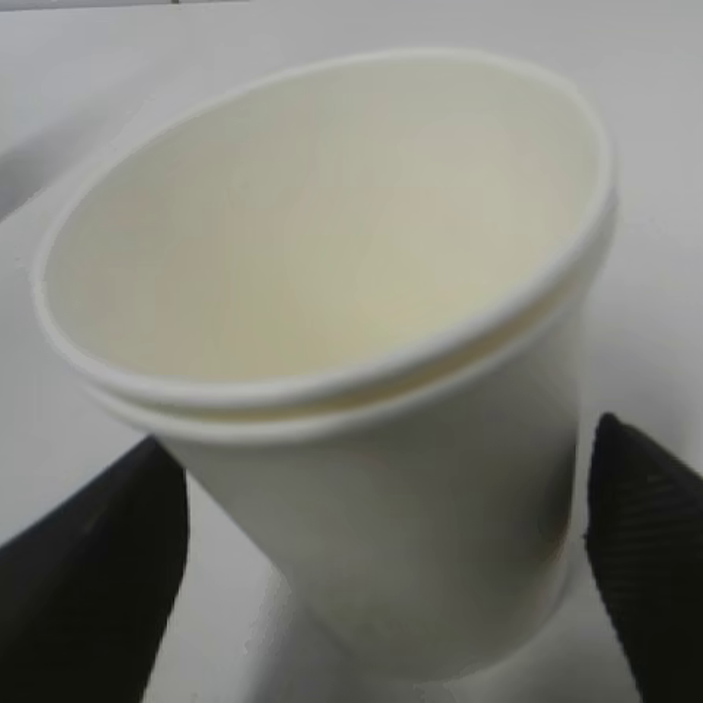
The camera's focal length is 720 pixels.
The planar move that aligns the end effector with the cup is 1.1 cm left and 2.4 cm up.
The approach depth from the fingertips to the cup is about 2.5 cm.
